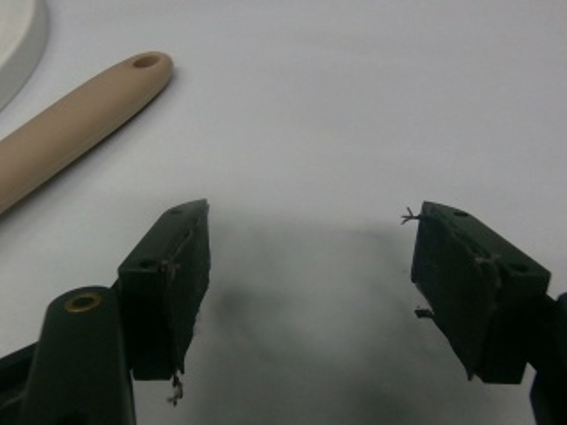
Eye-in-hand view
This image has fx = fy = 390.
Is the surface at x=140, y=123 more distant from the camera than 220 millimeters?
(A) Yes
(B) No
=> B
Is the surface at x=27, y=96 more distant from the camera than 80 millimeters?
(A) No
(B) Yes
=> B
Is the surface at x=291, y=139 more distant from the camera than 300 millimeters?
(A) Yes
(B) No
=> B
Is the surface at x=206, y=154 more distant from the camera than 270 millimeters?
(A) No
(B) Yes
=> A
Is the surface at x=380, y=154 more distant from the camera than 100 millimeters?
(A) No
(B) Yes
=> B
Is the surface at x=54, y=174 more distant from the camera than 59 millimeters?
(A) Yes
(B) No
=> A
